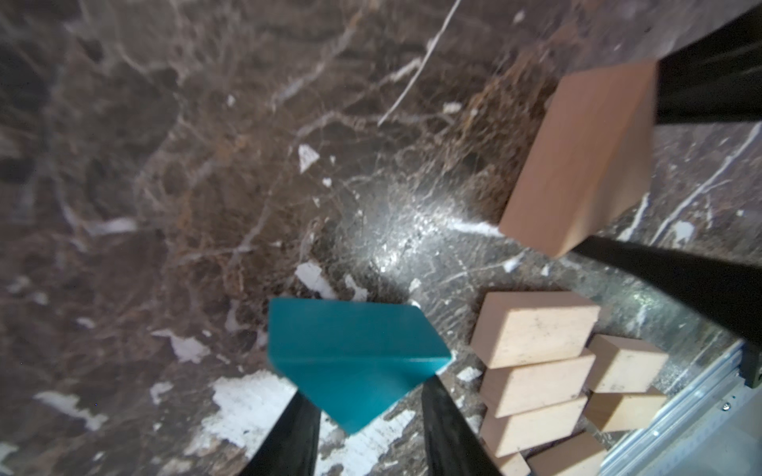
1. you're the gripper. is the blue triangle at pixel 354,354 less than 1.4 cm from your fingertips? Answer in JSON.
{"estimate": false}
